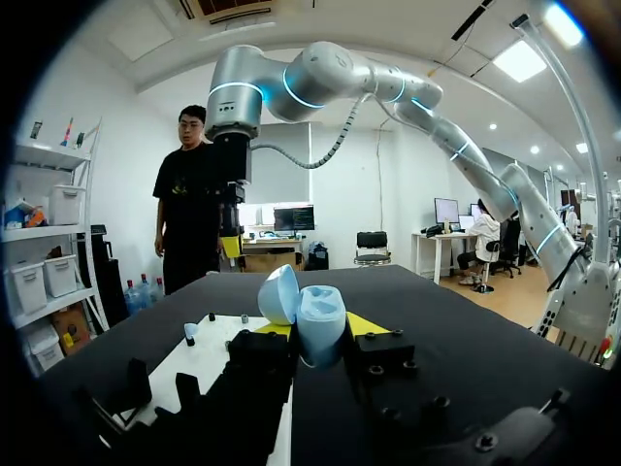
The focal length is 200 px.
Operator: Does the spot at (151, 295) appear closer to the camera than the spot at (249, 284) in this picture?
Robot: No.
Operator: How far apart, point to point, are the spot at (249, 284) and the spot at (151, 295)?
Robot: Approx. 1.61 metres.
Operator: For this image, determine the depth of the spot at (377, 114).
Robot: Approx. 2.44 metres.
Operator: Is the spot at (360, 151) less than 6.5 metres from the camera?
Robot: Yes.
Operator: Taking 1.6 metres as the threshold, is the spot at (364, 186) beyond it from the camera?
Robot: Yes.
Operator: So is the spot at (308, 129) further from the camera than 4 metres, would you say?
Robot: No.
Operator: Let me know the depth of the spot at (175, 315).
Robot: Approx. 0.29 metres.
